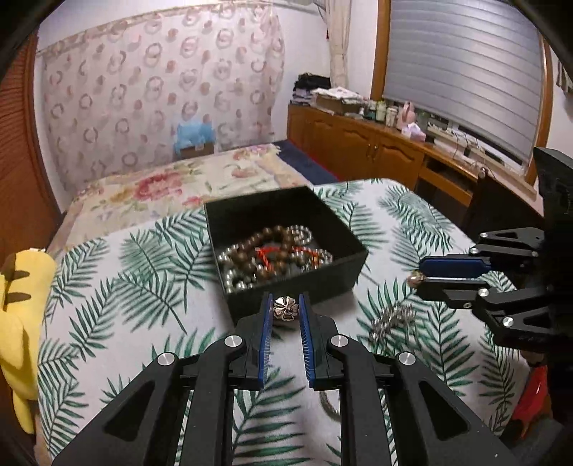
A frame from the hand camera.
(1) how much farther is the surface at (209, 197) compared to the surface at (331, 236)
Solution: 630 mm
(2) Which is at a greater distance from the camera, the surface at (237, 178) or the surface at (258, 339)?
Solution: the surface at (237, 178)
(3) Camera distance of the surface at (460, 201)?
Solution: 919 mm
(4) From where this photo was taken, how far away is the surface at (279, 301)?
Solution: 130 mm
